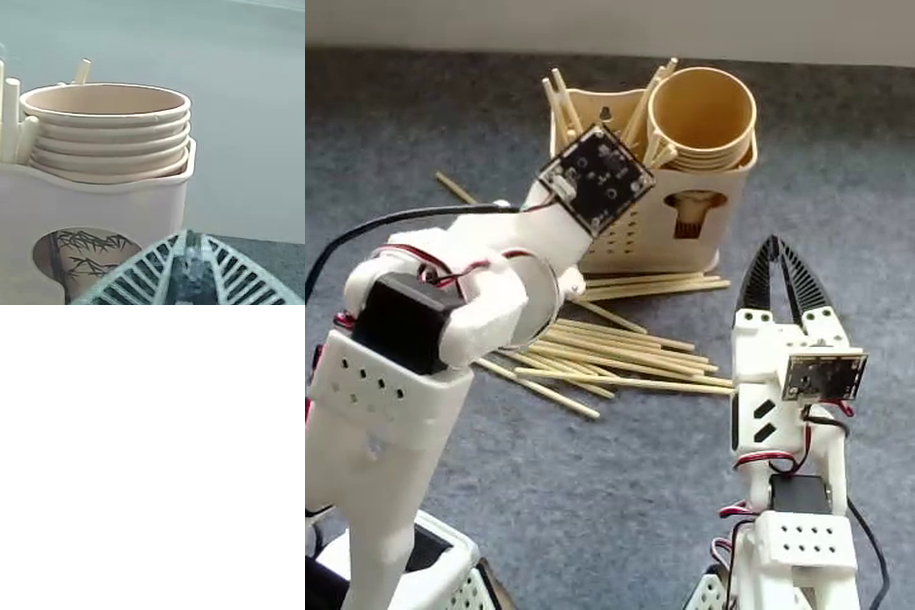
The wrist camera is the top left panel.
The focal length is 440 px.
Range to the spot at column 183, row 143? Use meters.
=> Maybe 0.192 meters.
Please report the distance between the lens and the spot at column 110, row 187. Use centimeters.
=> Around 17.8 centimeters.
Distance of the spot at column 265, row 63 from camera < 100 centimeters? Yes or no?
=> yes
